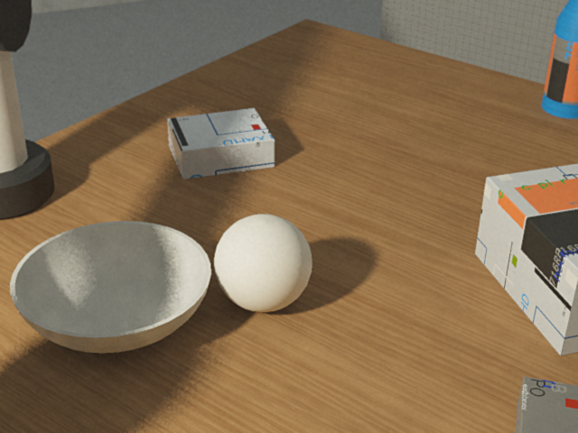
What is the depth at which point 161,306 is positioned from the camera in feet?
2.046

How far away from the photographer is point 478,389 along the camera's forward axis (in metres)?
0.564

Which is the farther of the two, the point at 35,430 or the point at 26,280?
the point at 26,280

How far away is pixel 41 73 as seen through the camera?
2.930 m

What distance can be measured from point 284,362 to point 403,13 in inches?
31.44

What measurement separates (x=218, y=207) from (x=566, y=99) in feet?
1.223

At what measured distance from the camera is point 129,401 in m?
0.550

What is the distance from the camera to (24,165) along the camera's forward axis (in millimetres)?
726

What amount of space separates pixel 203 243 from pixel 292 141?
0.185m

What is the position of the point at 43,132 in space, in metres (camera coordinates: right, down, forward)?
(-0.699, -0.241, 2.579)

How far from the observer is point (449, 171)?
798mm

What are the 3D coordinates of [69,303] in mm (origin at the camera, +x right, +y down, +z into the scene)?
(-151, 60, 625)

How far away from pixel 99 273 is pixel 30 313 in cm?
7.1

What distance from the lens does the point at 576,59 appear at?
859 mm

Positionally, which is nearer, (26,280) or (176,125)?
(26,280)

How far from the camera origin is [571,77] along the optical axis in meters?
0.869

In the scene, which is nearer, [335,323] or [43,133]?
[335,323]

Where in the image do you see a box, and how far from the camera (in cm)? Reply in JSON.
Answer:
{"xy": [220, 143], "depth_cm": 77.6}
